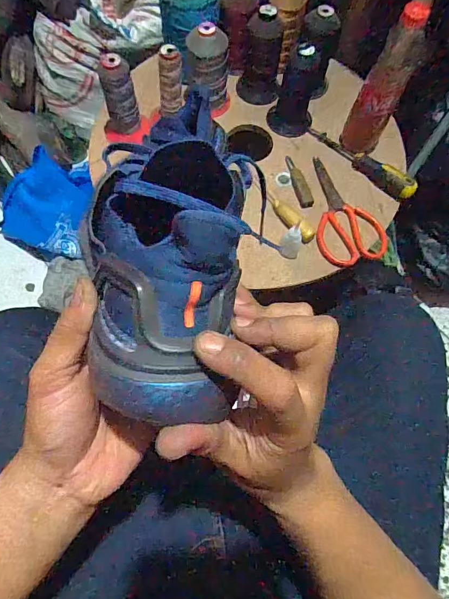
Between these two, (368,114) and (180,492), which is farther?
(368,114)

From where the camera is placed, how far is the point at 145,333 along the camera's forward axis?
194 mm

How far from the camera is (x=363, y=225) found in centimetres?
62.5

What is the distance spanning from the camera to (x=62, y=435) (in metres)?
0.232

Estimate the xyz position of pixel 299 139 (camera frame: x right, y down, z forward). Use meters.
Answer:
(0.132, -0.278, 0.684)

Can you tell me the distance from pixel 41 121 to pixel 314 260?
84.6cm

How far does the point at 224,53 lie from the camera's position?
61.5 cm

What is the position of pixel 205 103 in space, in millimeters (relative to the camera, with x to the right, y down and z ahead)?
(-28, -285, 570)

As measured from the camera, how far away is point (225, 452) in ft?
0.760

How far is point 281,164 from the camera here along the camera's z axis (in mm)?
667

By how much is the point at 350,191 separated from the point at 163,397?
0.563 meters

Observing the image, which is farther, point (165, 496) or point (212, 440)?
point (165, 496)

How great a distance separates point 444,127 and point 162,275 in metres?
0.769

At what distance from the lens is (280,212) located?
0.621 meters

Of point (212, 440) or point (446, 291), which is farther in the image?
point (446, 291)

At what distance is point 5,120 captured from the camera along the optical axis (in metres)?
0.967

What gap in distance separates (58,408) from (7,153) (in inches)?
39.08

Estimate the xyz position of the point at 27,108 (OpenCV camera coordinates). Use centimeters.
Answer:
(-49.5, -48.1, 98.7)

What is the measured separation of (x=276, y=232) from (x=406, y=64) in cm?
29.0

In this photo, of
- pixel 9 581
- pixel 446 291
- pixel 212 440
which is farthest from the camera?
pixel 446 291

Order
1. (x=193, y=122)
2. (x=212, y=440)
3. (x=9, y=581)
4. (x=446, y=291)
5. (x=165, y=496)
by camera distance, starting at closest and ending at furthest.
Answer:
(x=212, y=440)
(x=9, y=581)
(x=165, y=496)
(x=193, y=122)
(x=446, y=291)

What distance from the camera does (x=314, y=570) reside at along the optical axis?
0.284 meters

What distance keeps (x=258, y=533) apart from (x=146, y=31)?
90.6 centimetres
